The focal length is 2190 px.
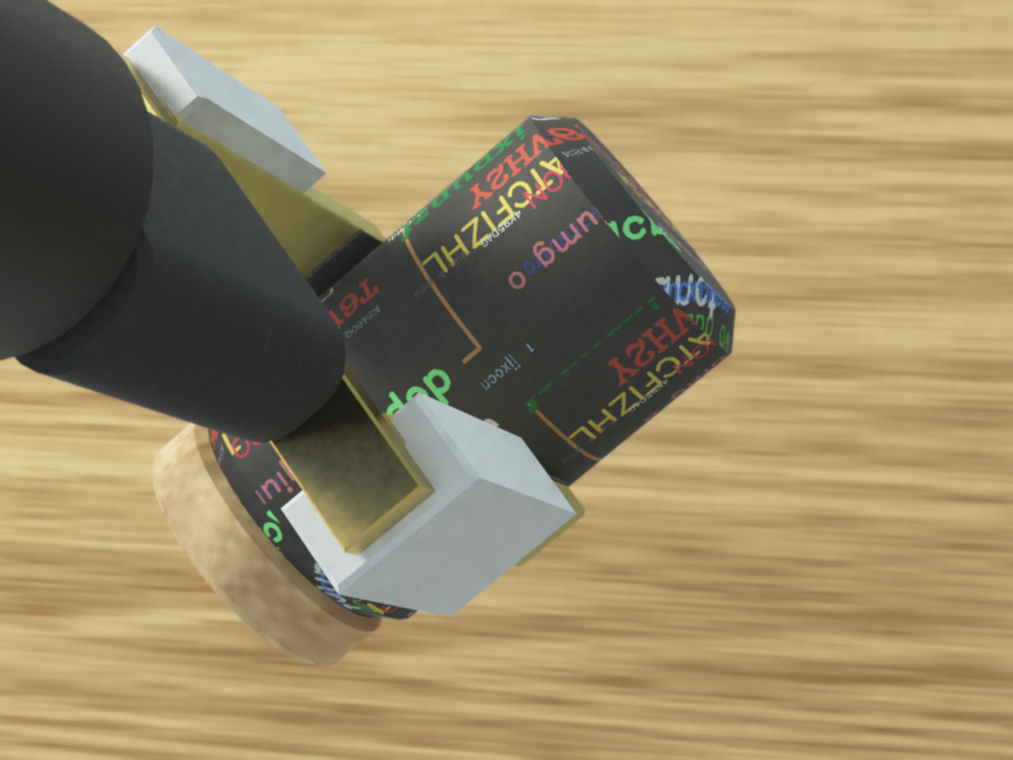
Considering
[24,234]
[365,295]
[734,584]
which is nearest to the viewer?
[24,234]

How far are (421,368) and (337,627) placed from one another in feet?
0.19

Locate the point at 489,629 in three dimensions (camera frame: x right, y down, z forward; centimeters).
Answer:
(-0.6, 9.3, 81.9)

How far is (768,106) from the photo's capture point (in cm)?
76.0

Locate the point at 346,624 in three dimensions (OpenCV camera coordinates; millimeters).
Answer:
(-31, 48, 430)

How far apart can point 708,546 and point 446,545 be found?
0.45 meters

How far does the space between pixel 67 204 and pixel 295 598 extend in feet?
0.56

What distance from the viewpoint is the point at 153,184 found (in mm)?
305

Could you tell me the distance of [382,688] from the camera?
2.728 feet

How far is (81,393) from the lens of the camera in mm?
827

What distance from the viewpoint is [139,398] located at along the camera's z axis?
0.30 metres

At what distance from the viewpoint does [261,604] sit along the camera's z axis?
1.382 ft

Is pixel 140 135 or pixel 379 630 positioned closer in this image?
pixel 140 135

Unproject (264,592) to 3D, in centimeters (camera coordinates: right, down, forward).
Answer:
(-4.6, 4.1, 42.1)

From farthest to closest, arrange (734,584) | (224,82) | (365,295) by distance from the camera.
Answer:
(734,584) → (365,295) → (224,82)

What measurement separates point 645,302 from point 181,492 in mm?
98

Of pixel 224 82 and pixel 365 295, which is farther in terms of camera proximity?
pixel 365 295

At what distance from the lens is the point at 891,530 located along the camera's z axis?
784 millimetres

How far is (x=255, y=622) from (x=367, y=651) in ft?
1.35

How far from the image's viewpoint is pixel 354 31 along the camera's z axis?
2.558ft

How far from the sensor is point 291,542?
0.42m

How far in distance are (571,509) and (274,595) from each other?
0.235 feet

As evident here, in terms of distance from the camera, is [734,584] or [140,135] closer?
[140,135]
